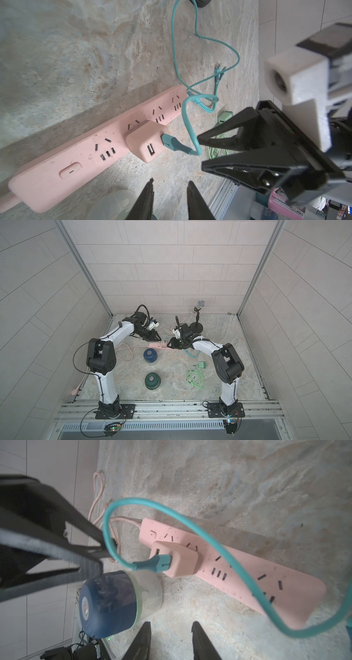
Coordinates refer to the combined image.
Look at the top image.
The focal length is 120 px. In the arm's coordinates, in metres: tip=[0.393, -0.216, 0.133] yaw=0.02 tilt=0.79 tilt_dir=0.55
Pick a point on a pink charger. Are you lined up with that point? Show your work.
Pink charger: at (145, 141)
Spot straight below the gripper: (140, 161)
Offset right in the image ≈ 0.003 m
Offset up in the image ≈ 0.022 m
Image right, in the arm's axes = (cos(yaw), sin(yaw)) = (cos(0.02), sin(0.02)) = (1.000, 0.020)
Image up, in the arm's axes = (-sin(yaw), cos(yaw)) = (-0.020, 1.000)
Move = offset right × image right + offset up × image up = 0.003 × (1.000, 0.020) + 0.022 × (-0.020, 1.000) = (0.003, 0.022) m
Target = tip + move = (0.393, -0.216) + (0.003, 0.022) = (0.396, -0.194) m
Length of the move = √(0.003² + 0.022²) = 0.022 m
Lined up (within 0.02 m)? 0.022 ≥ 0.02, so no
